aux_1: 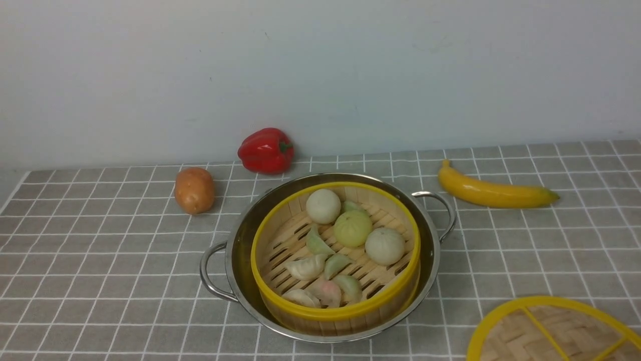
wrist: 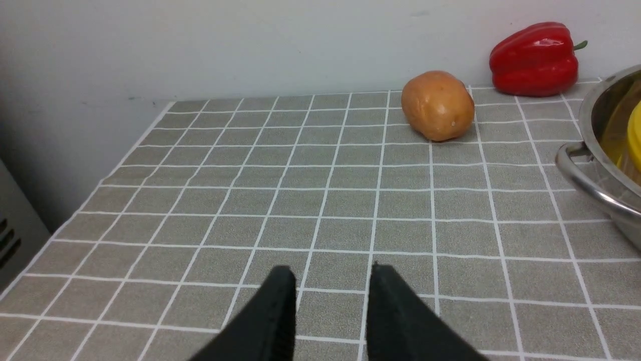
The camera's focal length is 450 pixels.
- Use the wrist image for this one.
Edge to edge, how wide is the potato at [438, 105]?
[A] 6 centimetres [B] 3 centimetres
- [A] 6 centimetres
